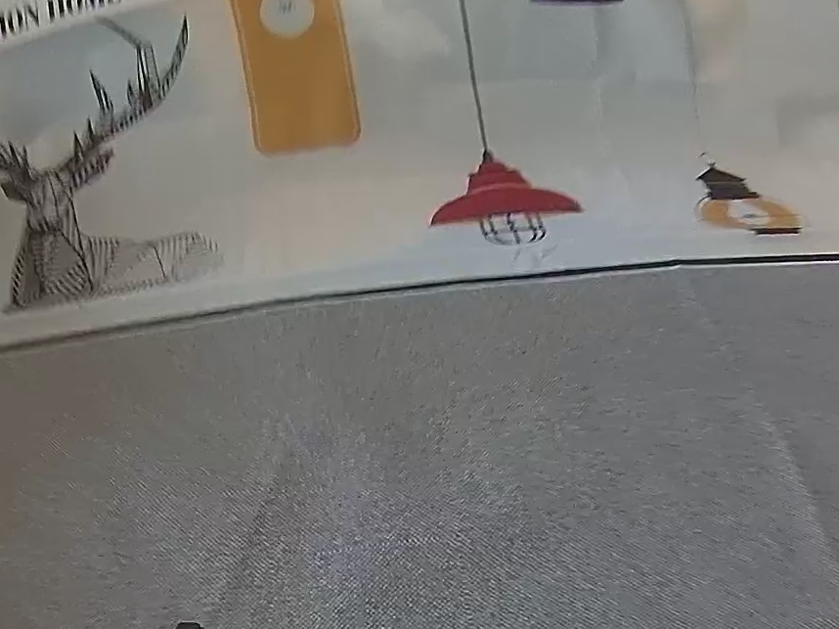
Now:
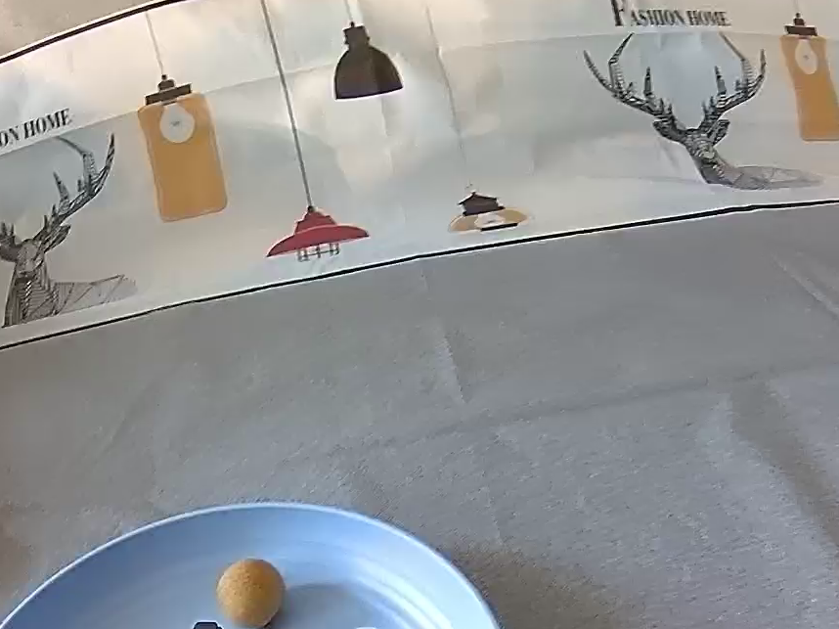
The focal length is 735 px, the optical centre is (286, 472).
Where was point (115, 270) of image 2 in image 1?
[185, 225]
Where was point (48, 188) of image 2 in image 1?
[81, 93]
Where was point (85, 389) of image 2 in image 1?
[156, 457]
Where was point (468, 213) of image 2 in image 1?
[715, 197]
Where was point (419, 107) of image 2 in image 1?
[644, 30]
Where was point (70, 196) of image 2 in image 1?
[115, 106]
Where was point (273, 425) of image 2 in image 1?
[543, 603]
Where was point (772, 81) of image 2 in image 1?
out of view
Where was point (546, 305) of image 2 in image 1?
out of view
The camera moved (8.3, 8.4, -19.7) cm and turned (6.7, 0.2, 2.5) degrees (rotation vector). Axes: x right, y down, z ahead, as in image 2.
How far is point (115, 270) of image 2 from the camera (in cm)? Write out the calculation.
Same point in image 1: (185, 225)
Lens distortion: too large to triangulate
Depth ≈ 60.0 cm
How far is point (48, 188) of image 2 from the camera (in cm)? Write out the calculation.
Same point in image 1: (81, 93)
Lens distortion: too large to triangulate
Depth ≈ 60.5 cm
